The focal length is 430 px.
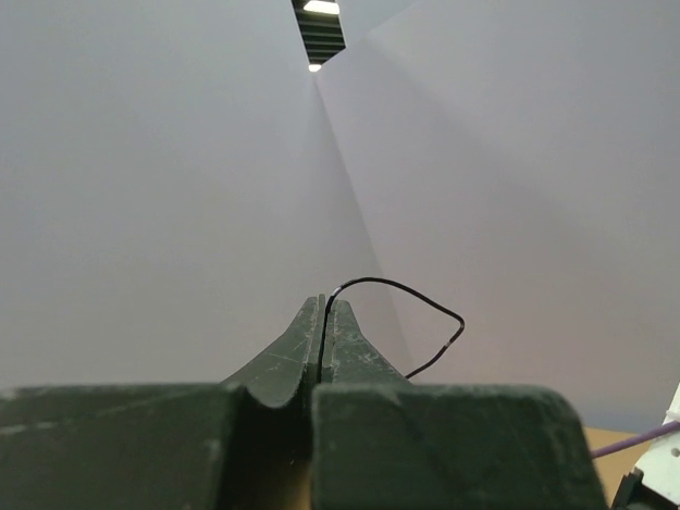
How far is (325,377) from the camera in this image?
8.1cm

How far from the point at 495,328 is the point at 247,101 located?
2.411 feet

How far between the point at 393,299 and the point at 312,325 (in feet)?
3.376

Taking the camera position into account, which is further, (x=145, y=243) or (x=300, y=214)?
(x=300, y=214)

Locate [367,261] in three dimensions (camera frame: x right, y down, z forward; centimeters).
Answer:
(7.0, 1.7, 109.6)

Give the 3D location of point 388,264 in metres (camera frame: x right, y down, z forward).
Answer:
(0.127, 0.025, 1.101)

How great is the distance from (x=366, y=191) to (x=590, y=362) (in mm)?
621

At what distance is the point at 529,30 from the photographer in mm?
734

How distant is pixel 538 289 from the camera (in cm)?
85.6

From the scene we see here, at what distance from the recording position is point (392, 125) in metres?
0.974

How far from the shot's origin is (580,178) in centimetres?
74.6

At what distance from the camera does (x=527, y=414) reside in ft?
0.107

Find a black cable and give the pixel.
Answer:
[429,301]

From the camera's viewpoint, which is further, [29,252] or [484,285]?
[484,285]

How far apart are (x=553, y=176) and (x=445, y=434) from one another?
0.853 meters

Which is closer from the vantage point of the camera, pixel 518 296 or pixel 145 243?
pixel 145 243

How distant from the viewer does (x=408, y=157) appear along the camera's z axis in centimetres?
96.9

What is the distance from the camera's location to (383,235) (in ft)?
3.553
